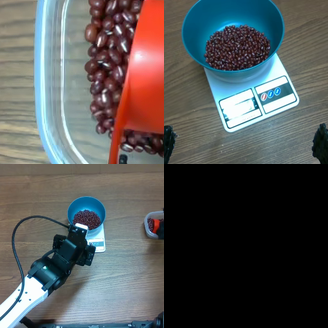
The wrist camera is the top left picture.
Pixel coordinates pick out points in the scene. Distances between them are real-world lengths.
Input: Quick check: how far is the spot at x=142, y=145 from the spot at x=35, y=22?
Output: 10.8 cm
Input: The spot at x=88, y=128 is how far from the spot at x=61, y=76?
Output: 3.8 cm
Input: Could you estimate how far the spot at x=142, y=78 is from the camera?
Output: 10.8 cm
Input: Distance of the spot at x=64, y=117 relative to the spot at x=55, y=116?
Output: 0.6 cm
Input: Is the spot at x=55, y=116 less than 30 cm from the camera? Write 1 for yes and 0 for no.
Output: 1
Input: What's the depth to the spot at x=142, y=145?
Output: 15.1 cm
